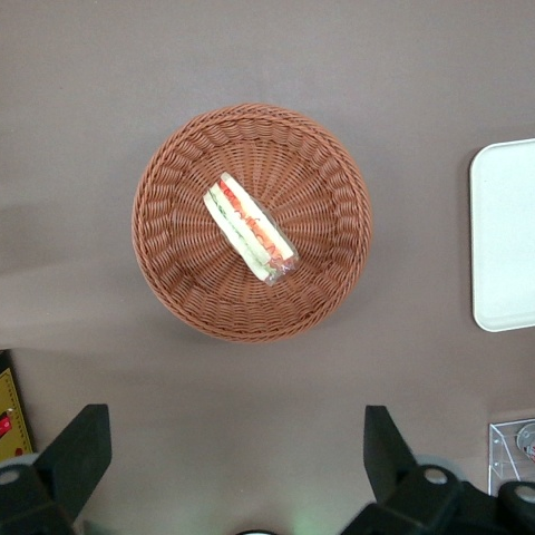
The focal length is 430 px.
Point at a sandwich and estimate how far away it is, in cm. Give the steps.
Pixel: (249, 227)
Opposite edges: (231, 243), (266, 215)
Span in pixels = sqrt((266 - 231)^2 + (243 - 215)^2) = 45 px
Actual span ≈ 5.0 cm
Depth = focal length * actual span / span in pixels = 430 * 5.0 / 45 = 47.8 cm
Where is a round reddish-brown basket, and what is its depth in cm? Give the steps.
Pixel: (171, 269)
Opposite edges: (167, 139), (335, 307)
Span in pixels = sqrt((335 - 167)^2 + (307 - 139)^2) = 238 px
Actual span ≈ 28.9 cm
Depth = focal length * actual span / span in pixels = 430 * 28.9 / 238 = 52.2 cm
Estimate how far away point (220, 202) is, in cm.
52.1
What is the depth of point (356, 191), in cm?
51.7
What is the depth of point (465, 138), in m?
0.57
